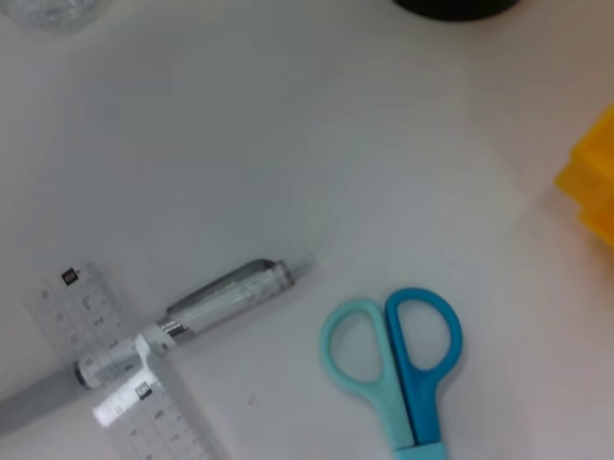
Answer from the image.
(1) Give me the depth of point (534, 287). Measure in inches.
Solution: roughly 8.8 in
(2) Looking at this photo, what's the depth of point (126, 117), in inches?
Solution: roughly 9.8 in
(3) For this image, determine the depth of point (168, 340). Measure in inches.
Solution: roughly 8.6 in
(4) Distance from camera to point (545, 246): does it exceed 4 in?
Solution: yes
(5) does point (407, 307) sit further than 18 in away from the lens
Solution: no
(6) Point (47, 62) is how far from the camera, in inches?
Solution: roughly 10.2 in
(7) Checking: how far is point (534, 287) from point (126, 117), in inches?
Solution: roughly 7.1 in
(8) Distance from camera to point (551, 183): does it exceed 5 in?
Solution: yes
